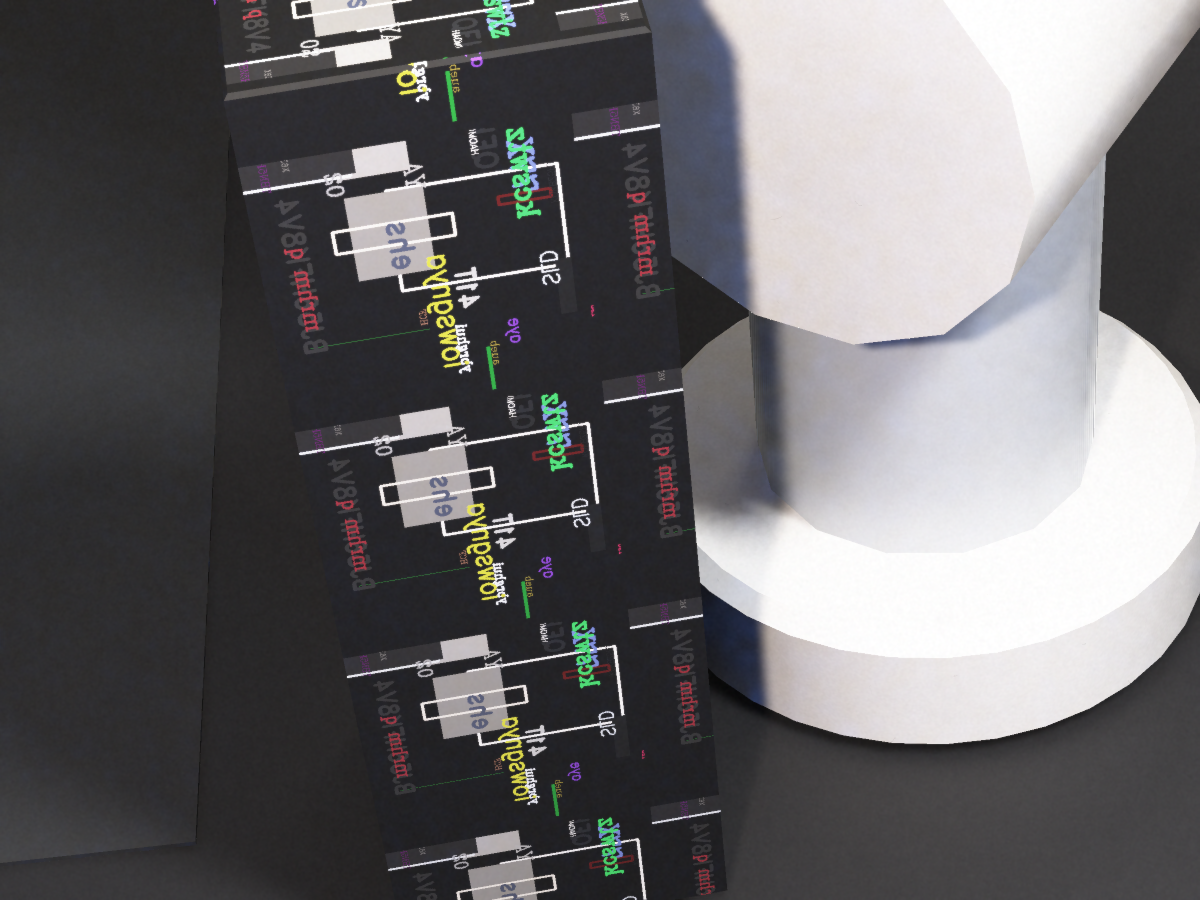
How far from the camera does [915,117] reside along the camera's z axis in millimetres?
503

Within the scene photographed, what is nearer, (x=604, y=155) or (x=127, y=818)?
(x=604, y=155)

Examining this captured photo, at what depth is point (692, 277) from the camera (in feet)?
2.421

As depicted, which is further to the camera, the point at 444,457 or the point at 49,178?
the point at 49,178

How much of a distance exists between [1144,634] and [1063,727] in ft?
0.088

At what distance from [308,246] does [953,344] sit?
159 mm

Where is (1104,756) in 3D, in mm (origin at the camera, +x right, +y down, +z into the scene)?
(108, 66, 606)

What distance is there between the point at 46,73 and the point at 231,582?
0.230 meters

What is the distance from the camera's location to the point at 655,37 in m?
0.525

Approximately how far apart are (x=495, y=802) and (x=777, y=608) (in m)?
0.080

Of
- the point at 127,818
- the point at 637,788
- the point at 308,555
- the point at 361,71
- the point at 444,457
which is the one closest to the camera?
the point at 361,71

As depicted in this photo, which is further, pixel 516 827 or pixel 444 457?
pixel 516 827

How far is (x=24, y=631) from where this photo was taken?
0.661 meters

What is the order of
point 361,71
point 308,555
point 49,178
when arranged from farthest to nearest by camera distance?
point 49,178
point 308,555
point 361,71

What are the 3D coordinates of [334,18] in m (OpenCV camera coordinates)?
(-0.043, -0.069, 0.453)

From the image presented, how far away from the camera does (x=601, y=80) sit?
17.64 inches

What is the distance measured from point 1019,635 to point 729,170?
12.4 centimetres

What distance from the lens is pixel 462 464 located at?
49.7cm

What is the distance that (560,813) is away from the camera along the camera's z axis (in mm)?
563

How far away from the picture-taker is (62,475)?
700mm

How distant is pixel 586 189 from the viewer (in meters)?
0.462

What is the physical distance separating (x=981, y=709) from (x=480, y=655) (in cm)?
12.7

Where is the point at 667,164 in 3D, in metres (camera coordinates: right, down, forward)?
(0.013, -0.055, 0.544)
